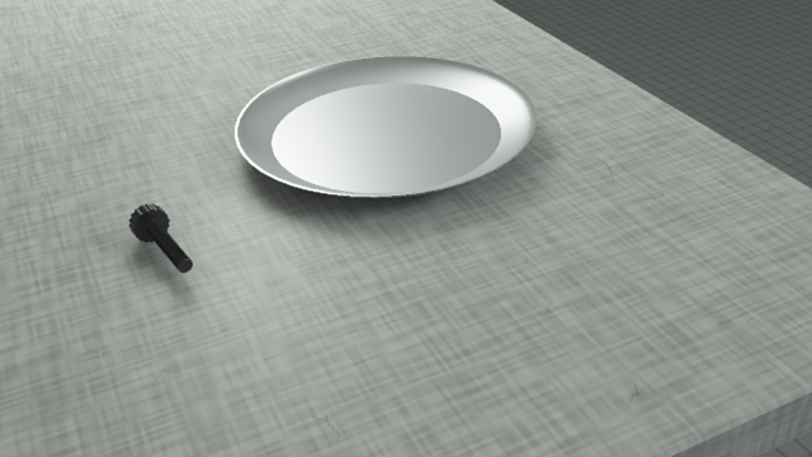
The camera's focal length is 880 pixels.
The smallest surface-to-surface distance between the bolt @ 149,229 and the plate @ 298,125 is 5.7 centimetres.
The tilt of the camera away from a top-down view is 56°.
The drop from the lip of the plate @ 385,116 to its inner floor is 1.1 centimetres.
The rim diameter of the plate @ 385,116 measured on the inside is 17.8 centimetres.
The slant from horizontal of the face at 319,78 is 30°.
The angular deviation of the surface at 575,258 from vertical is 90°.
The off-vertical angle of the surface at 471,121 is 90°.
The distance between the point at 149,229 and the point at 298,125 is 13.8 centimetres.
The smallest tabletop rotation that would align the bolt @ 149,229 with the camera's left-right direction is 55°.
